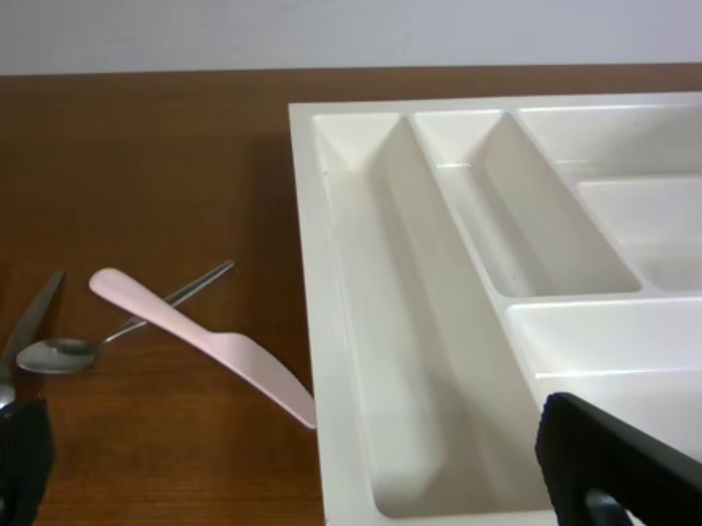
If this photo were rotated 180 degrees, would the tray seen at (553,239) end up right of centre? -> no
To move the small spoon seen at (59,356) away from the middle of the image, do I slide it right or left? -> left
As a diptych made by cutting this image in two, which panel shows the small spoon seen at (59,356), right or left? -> left
